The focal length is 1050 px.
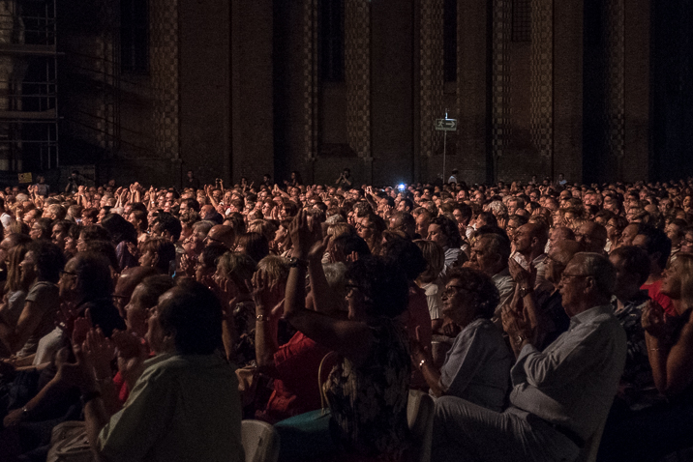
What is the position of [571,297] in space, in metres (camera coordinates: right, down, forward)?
(1.05, 0.31, 4.91)

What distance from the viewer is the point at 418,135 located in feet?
113

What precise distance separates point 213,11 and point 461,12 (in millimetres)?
8268

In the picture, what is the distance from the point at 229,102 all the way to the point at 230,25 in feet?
7.42

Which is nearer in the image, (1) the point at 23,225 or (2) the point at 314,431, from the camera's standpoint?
(2) the point at 314,431

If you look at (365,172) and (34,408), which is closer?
(34,408)

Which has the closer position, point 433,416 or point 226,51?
point 433,416

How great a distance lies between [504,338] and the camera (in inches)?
213

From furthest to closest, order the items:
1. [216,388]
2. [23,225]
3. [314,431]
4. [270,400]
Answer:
[23,225] → [270,400] → [314,431] → [216,388]

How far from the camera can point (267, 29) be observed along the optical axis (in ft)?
101

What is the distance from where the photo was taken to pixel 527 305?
20.5 ft

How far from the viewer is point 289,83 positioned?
105 ft

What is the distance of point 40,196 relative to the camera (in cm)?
1830

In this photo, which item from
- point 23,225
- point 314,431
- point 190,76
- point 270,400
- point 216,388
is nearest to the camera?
point 216,388

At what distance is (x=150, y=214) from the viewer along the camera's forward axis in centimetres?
1300

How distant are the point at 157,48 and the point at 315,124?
5.50 meters

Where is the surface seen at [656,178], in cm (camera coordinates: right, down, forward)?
(1035, -176, 3491)

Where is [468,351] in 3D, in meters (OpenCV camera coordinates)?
(0.60, 0.59, 5.17)

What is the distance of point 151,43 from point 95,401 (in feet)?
87.2

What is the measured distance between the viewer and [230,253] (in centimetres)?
694

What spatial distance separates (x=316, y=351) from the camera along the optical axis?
5257 mm

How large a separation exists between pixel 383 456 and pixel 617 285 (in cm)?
222

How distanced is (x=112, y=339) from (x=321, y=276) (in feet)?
3.36
